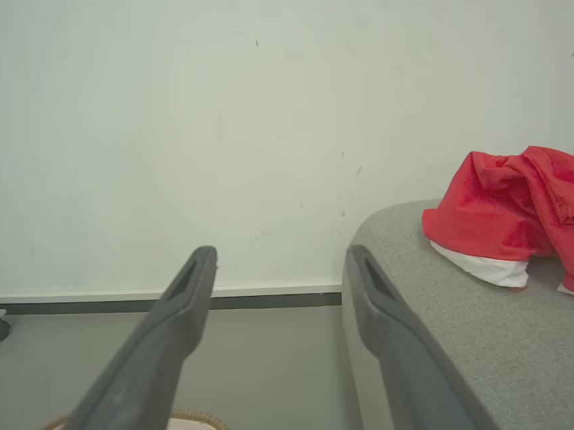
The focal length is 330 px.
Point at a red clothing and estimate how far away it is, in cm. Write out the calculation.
Position in the image: (529, 205)
Edge pixels: (532, 254), (566, 154)
Size in pixels = sqrt((566 - 532)**2 + (254 - 154)**2) = 106 px
True size ~ 10.4 cm
Depth = focal length * true size / size in pixels = 330 * 10.4 / 106 = 32.4 cm
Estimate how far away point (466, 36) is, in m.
0.543
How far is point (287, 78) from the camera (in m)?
0.587
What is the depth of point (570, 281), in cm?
29.0
